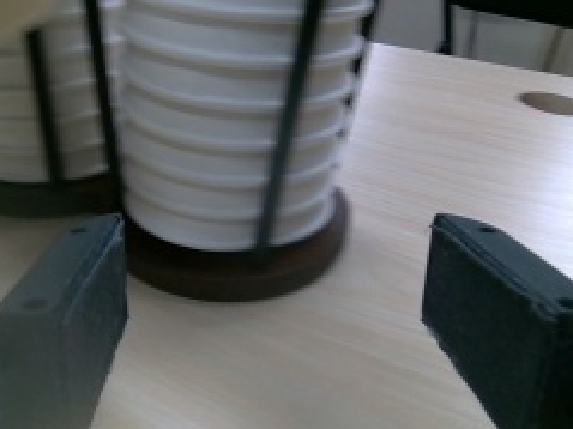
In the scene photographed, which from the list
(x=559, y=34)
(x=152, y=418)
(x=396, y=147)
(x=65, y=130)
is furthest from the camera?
(x=559, y=34)

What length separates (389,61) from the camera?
47.6cm

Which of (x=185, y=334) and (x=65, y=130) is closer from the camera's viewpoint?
(x=185, y=334)

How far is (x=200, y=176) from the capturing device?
173mm

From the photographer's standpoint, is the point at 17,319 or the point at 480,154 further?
the point at 480,154

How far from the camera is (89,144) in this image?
22.4cm

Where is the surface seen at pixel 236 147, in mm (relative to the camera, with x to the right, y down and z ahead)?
(-16, -22, 167)

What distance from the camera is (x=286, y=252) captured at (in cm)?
20.0

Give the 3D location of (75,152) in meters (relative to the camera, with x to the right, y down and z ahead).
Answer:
(-0.094, -0.028, 0.223)

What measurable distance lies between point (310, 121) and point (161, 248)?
7.3 cm

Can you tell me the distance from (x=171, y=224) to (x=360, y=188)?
0.120 meters

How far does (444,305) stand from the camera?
101mm

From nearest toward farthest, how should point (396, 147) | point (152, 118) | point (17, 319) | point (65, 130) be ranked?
point (17, 319) < point (152, 118) < point (65, 130) < point (396, 147)

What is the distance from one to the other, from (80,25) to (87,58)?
1.4cm

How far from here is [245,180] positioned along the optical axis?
17.4 centimetres

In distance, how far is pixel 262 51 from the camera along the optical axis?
15.4 centimetres

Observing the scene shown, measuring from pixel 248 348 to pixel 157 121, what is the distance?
8.2 centimetres

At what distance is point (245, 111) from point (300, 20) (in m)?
0.031

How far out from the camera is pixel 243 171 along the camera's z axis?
174mm

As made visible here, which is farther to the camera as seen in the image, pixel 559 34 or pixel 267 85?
pixel 559 34

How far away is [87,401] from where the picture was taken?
0.076 metres

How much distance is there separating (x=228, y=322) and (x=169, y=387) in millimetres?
34

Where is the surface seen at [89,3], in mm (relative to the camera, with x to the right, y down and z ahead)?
(-66, -71, 168)
